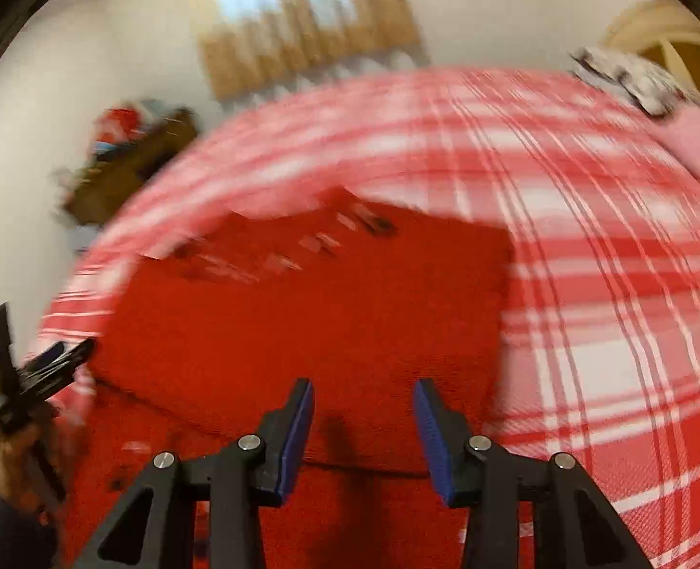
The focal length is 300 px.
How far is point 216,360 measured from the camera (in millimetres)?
189

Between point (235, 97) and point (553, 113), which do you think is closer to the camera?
point (553, 113)

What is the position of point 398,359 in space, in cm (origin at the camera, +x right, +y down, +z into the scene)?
(2.5, 3.9, 14.9)

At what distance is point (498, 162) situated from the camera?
27.8 cm

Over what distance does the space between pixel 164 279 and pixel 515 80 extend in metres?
0.969

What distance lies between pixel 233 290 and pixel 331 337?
0.381ft

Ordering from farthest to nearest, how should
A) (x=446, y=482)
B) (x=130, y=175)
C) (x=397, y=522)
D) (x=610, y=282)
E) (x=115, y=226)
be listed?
(x=130, y=175), (x=115, y=226), (x=610, y=282), (x=397, y=522), (x=446, y=482)

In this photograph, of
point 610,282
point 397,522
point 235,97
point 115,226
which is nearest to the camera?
point 397,522

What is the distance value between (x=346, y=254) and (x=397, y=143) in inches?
9.02

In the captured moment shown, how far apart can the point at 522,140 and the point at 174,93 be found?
2.624 meters

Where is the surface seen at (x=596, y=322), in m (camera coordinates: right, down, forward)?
(0.153, 0.020, 0.135)

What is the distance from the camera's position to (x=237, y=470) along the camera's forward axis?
0.199ft

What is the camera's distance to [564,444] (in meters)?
0.100

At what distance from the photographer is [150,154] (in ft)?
5.175

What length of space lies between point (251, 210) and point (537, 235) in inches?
12.39

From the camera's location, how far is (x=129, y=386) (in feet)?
0.623

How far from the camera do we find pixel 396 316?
0.169 metres

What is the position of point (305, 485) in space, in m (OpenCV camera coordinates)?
(-0.023, 0.097, 0.119)

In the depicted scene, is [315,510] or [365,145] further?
[365,145]

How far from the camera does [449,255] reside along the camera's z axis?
0.190 m

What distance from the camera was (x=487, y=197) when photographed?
24.1 centimetres

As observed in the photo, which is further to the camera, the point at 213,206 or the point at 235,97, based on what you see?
the point at 235,97

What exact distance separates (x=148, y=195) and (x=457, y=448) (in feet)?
2.902
